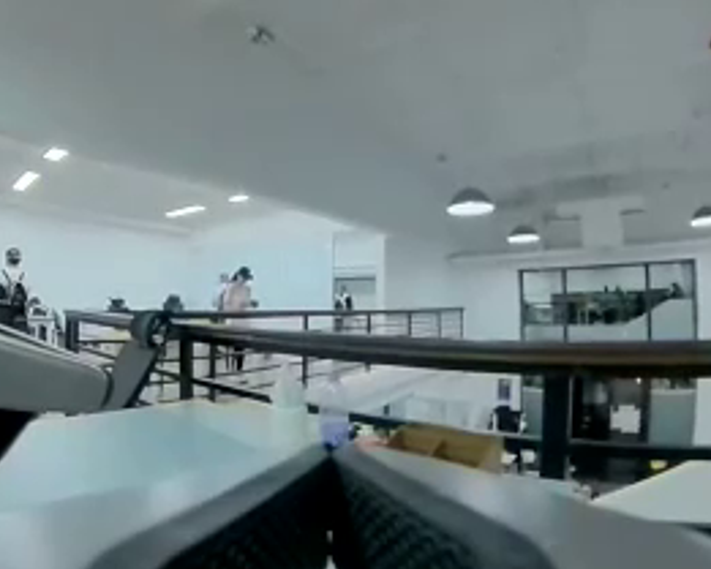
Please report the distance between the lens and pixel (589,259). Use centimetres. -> around 603.7 centimetres
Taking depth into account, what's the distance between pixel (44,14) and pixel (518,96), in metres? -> around 4.586 metres
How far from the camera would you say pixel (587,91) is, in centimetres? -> around 392.6 centimetres
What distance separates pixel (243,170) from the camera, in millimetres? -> around 3779 millimetres
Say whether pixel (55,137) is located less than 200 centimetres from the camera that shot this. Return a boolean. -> false
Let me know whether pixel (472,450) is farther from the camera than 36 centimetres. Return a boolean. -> true
